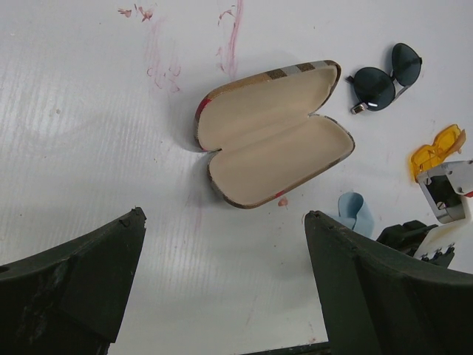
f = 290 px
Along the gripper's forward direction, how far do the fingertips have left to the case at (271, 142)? 13.6 cm
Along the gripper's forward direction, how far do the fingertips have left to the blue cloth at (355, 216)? 11.8 cm
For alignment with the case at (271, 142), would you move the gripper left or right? right
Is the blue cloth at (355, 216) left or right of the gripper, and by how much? 15.5 cm to the right
